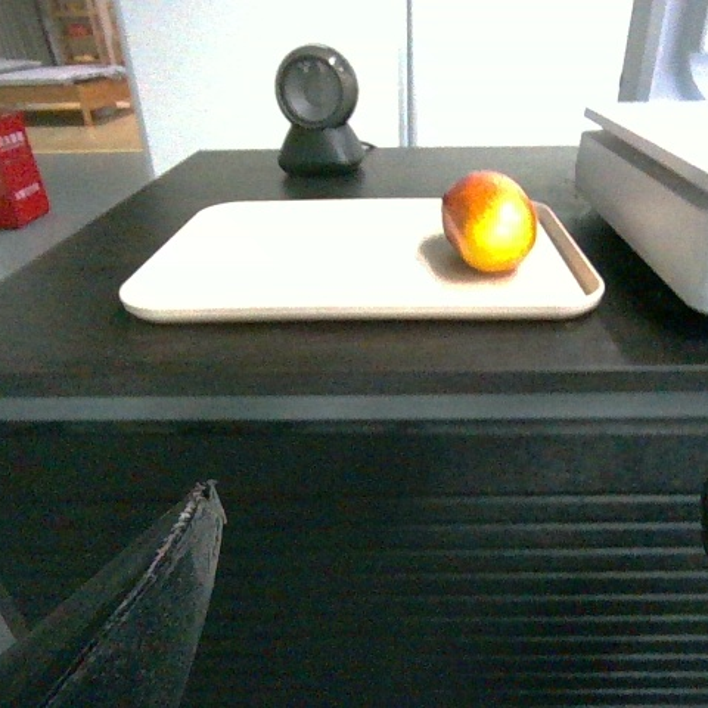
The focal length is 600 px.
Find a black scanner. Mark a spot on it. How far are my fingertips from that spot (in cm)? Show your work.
Where the fingertips would meet: pixel (457, 500), depth ≈ 10.0 cm
Black scanner: pixel (317, 112), depth ≈ 67.1 cm
Ahead = object depth - fingertip depth = 67.1 - 10.0 = 57.1 cm
Right of the fingertips ≈ -10.8 cm
Down from the fingertips ≈ -31.0 cm
Distance = √(ahead² + right² + down²) = √(57.1² + (-10.8)² + (-31.0)²) = 65.9 cm
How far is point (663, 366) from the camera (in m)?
0.310
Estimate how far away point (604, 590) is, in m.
0.377
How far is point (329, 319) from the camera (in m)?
0.363
